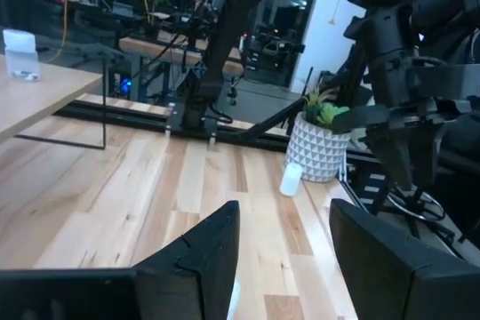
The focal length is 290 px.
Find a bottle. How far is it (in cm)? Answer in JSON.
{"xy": [22, 65], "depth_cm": 39.2}
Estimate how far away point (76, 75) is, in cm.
47.6
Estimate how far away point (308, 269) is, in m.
0.41
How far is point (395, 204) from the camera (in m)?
2.27
